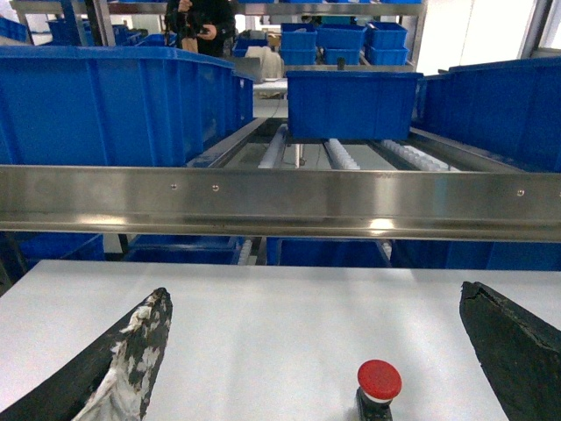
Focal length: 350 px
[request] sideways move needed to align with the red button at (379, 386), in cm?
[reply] 7.1 cm right
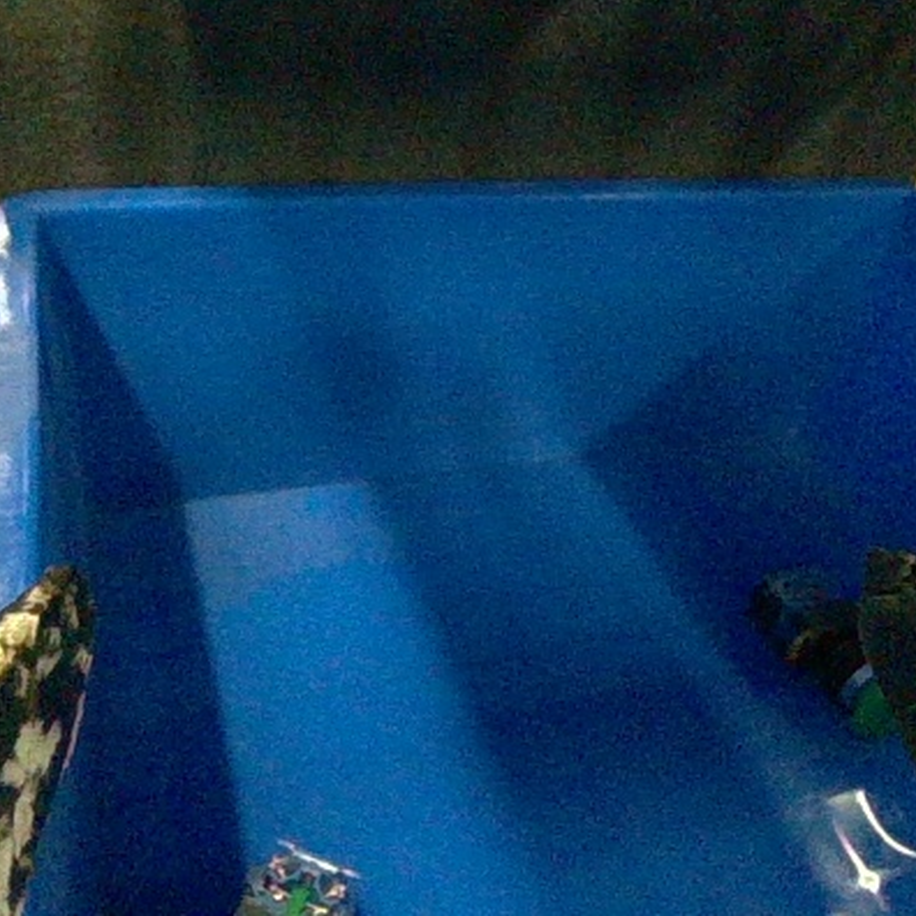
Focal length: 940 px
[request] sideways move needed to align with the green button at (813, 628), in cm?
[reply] 17.5 cm right
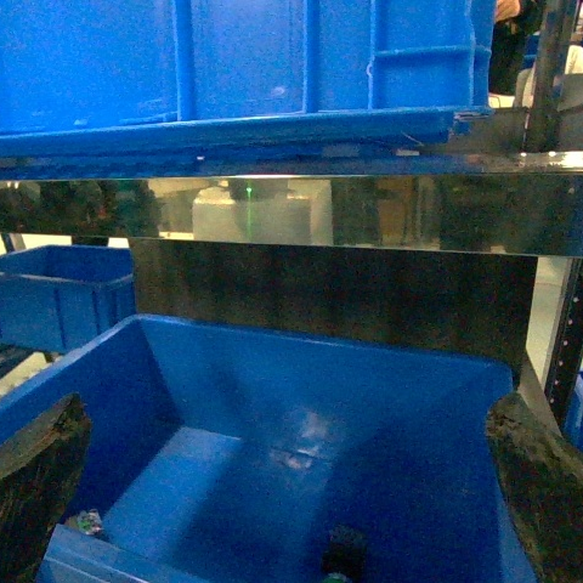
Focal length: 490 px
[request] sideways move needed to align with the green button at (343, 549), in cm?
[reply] 8.2 cm right
